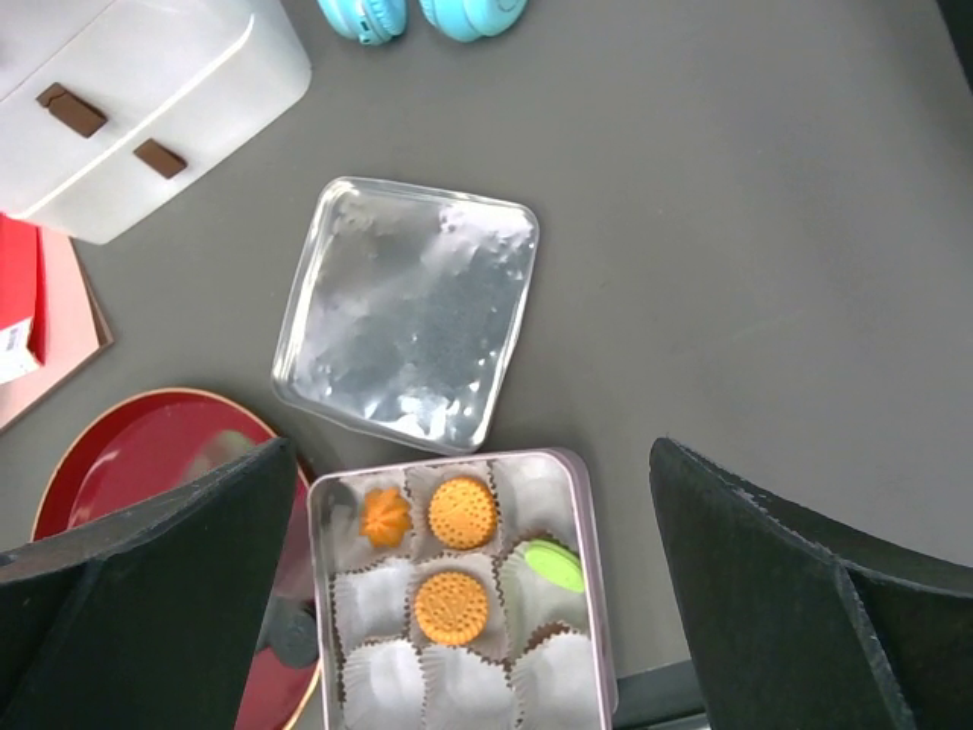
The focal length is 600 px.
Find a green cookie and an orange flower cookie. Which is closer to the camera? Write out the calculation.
Green cookie: at (554, 566), depth ≈ 37.6 cm
Orange flower cookie: at (385, 517), depth ≈ 42.4 cm
Comparison: 37.6 < 42.4
Closer: green cookie
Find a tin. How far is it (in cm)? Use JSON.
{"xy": [593, 639], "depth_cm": 33.7}
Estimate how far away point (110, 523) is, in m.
0.09
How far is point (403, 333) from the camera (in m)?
0.45
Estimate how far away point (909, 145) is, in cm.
36.2
